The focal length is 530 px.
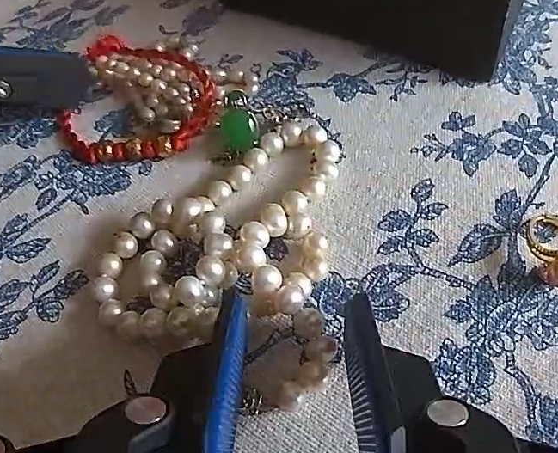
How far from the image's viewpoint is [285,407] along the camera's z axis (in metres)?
0.123

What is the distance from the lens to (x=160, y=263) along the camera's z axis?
145 millimetres

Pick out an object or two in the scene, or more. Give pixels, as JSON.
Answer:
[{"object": "gold ring", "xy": [554, 246]}, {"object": "larger pearl necklace", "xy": [211, 253]}]

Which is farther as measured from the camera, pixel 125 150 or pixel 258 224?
pixel 125 150

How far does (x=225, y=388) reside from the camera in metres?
0.089

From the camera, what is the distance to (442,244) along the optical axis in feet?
0.480

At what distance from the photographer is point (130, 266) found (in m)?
0.150

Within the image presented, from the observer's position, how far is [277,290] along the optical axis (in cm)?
13.3

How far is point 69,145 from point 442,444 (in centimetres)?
16.1

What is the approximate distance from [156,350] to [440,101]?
128 mm

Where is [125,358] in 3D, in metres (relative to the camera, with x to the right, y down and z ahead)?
(-0.040, 0.035, 0.133)

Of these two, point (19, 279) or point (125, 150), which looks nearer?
point (19, 279)

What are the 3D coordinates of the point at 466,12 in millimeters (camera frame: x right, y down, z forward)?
(65, -73, 164)

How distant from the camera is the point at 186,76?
182mm

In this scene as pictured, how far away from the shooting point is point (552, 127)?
170 millimetres

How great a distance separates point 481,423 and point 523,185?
0.339ft

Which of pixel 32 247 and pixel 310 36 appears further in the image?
pixel 310 36

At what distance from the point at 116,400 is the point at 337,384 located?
0.056 m
